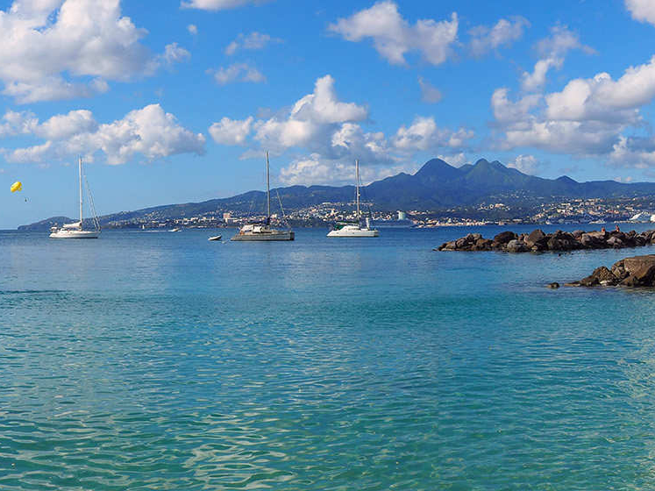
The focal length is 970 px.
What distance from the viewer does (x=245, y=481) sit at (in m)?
9.76

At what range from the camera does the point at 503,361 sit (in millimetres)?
17128

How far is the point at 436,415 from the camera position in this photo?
41.4 feet

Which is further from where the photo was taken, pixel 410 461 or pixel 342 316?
pixel 342 316

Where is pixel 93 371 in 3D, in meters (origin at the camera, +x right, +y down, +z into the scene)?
(-3.97, 2.16, 17.31)

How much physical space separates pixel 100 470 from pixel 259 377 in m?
5.87

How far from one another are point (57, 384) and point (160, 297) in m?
20.0

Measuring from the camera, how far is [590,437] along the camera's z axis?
438 inches

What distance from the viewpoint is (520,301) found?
30.1 metres

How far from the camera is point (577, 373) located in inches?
615

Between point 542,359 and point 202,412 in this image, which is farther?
point 542,359

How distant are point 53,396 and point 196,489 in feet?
19.1

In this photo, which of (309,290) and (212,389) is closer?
(212,389)

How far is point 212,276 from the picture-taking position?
50.9 m

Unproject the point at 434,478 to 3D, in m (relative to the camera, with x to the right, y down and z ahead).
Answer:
(1.08, 2.33, 9.69)

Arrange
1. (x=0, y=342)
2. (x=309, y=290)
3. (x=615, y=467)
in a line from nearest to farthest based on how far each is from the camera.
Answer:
(x=615, y=467) → (x=0, y=342) → (x=309, y=290)

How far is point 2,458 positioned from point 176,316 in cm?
1676

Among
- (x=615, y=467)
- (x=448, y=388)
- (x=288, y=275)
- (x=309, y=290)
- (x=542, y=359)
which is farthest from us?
(x=288, y=275)

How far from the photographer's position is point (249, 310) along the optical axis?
29353 millimetres

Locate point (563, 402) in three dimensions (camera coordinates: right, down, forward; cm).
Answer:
(328, 217, 1325)

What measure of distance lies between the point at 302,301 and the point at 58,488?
23523 mm

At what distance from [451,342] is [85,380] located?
7585mm

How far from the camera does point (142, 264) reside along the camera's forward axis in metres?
68.3
